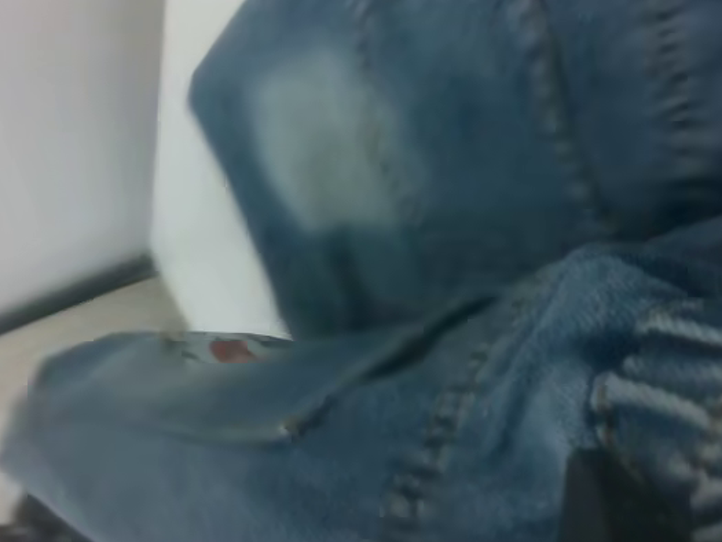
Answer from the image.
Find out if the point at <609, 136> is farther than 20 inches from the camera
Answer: No
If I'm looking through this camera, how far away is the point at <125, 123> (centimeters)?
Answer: Depth: 70 centimeters.
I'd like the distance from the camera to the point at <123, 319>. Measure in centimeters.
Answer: Close to 103 centimeters.
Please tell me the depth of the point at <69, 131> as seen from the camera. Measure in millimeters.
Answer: Looks like 665 millimeters.
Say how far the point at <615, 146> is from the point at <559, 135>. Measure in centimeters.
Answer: The distance is about 2 centimeters.
